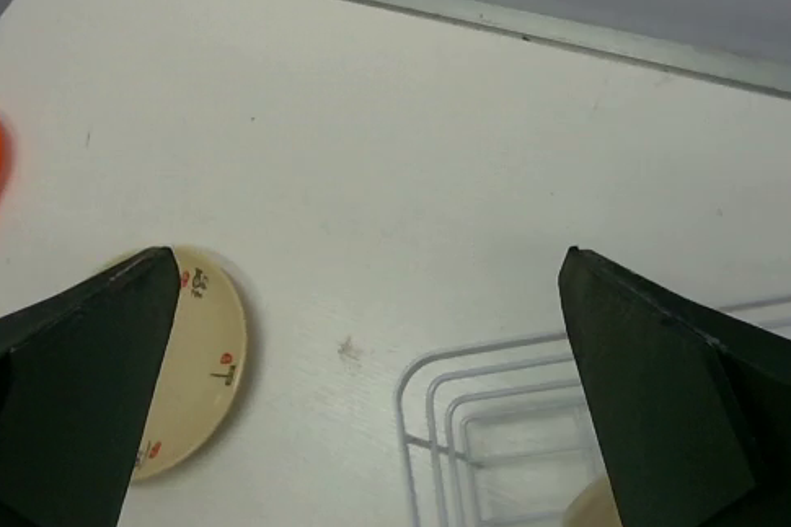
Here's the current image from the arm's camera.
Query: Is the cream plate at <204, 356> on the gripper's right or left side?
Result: left
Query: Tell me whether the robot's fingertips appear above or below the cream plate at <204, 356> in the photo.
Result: above
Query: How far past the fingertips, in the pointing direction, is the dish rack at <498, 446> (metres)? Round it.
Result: 0.04m
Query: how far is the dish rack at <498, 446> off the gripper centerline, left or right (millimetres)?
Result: 74mm right
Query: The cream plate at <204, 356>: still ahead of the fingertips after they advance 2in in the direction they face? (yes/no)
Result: yes
